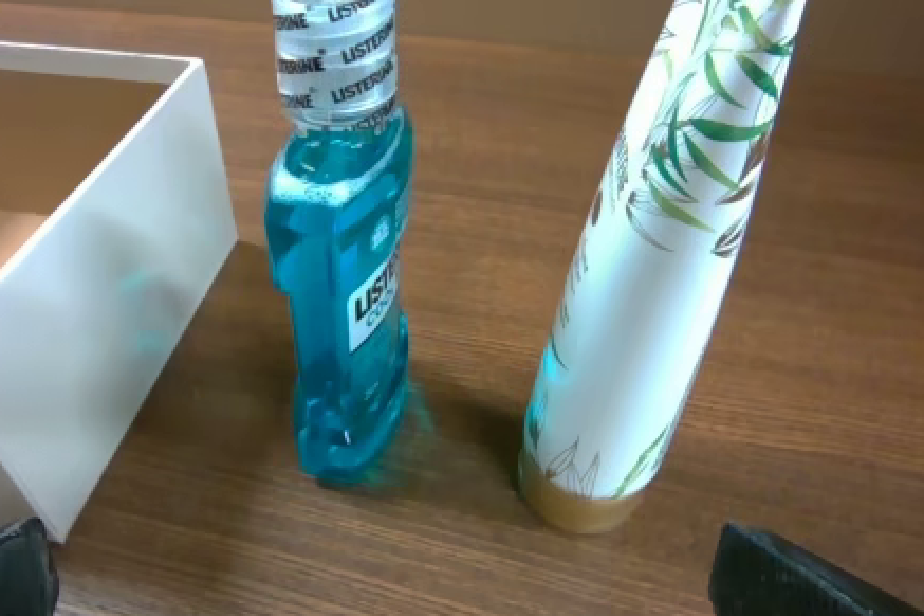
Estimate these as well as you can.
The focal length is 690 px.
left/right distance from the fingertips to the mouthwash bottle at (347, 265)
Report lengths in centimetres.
left by 1.6 cm
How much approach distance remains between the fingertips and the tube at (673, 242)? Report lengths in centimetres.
8.9 cm
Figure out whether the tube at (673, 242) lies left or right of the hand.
right
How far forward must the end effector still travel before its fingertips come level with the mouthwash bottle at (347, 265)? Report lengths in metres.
0.112 m
